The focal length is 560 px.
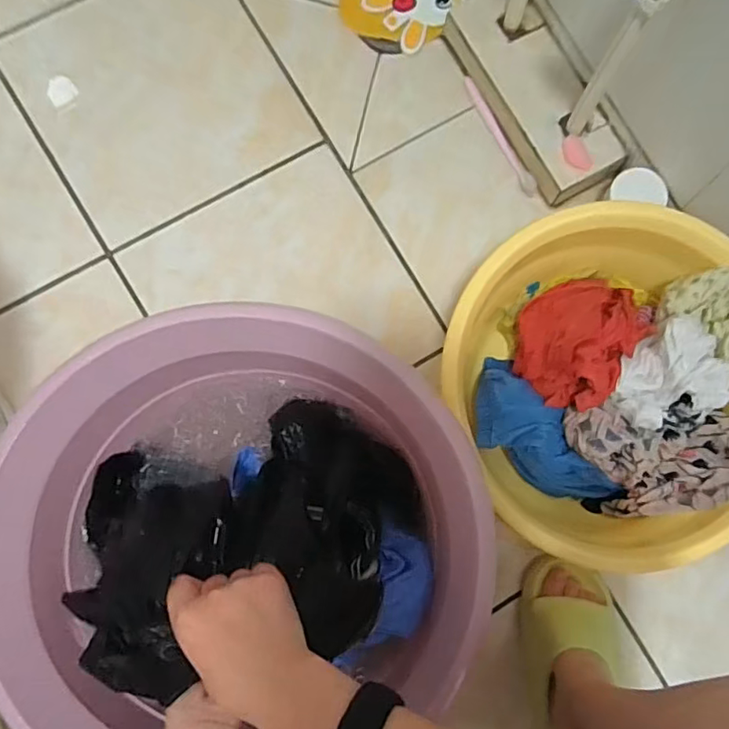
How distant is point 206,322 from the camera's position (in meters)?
0.54

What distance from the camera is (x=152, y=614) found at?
0.40m

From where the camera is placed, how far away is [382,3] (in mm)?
839

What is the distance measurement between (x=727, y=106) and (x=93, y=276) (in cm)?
72.1

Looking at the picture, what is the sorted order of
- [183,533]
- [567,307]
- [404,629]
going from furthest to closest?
[567,307] > [404,629] > [183,533]

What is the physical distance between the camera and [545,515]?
673 millimetres

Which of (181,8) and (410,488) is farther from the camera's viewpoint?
(181,8)

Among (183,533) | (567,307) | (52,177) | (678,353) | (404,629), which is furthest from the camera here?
(52,177)

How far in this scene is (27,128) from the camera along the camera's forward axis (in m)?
0.78

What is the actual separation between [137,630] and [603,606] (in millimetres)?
494

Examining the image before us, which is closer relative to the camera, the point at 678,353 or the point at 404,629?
the point at 404,629

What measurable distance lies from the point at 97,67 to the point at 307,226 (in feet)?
1.07

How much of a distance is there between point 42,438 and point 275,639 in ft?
1.01

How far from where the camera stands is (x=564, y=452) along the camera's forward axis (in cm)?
60.8

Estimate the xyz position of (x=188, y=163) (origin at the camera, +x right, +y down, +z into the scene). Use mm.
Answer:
(-214, -239, 774)

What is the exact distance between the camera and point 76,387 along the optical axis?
0.52 meters

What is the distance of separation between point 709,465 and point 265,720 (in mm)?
529

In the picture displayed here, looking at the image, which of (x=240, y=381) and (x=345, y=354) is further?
(x=240, y=381)

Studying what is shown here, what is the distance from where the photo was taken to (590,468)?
604 mm

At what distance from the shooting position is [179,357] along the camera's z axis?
1.803ft

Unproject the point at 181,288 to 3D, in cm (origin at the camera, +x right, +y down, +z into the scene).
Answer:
(-21.8, -8.2, 72.9)

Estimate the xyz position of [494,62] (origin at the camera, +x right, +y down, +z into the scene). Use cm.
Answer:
(17.0, -37.0, 77.0)

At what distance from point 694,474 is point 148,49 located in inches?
33.37
